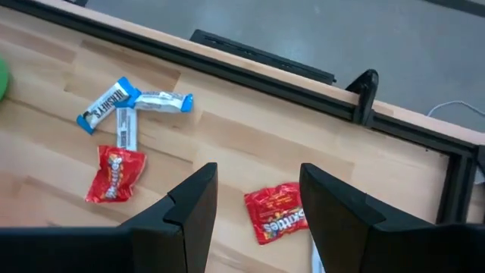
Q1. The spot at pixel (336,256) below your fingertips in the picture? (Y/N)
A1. Y.

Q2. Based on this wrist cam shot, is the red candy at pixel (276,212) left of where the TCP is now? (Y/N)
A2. N

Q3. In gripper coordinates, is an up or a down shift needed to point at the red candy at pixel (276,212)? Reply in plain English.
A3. In gripper coordinates, the vertical direction toward the red candy at pixel (276,212) is down.

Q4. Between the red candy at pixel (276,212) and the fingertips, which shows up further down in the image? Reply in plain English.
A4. The red candy at pixel (276,212) is further down in the image.

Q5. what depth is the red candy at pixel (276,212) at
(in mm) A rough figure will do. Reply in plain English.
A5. The camera sees the red candy at pixel (276,212) at a depth of 313 mm.

